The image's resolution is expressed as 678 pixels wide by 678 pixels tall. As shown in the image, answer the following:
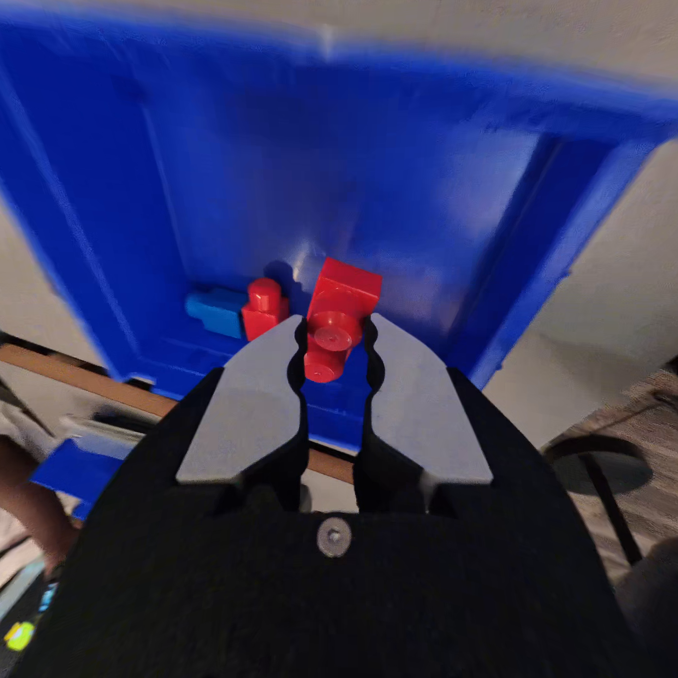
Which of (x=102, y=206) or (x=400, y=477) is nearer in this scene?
(x=400, y=477)

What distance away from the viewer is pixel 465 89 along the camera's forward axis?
94 mm

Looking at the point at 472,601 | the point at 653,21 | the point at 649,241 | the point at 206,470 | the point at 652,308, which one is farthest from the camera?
the point at 652,308

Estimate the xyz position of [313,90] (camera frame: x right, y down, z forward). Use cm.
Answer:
(-1.5, -14.7, 16.8)

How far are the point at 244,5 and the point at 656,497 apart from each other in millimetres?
2193

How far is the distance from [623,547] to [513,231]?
1.522m

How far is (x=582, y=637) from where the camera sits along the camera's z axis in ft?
0.127

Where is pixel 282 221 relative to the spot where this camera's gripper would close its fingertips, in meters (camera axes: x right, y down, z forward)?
(-0.043, -0.083, 0.080)

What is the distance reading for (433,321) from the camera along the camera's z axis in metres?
0.248

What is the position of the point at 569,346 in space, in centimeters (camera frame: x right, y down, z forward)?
(18.9, 0.6, 23.3)

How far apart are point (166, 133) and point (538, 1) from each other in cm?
22.6

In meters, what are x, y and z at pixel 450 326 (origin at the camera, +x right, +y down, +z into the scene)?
(0.097, -0.011, 0.247)

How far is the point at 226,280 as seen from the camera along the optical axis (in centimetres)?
27.2

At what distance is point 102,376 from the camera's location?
0.454 meters

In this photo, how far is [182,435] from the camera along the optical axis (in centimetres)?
7.1

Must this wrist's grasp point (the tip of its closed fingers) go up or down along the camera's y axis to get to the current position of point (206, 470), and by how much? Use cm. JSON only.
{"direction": "down", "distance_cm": 3.9}

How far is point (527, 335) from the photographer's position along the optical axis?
0.776ft

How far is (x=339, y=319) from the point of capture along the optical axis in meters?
0.127

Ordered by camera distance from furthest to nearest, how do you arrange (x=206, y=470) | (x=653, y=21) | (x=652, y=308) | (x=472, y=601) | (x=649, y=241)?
(x=652, y=308), (x=649, y=241), (x=653, y=21), (x=206, y=470), (x=472, y=601)

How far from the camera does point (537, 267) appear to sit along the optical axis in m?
0.157

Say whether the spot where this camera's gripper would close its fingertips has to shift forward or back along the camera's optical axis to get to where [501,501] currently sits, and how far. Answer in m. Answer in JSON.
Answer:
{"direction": "back", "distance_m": 0.085}

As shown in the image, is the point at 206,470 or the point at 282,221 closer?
the point at 206,470

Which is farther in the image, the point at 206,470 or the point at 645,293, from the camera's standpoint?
the point at 645,293

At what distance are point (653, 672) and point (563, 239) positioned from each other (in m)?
0.158

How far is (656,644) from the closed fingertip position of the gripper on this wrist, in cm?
31.1

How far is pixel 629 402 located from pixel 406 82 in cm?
151.7

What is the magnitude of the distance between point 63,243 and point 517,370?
354mm
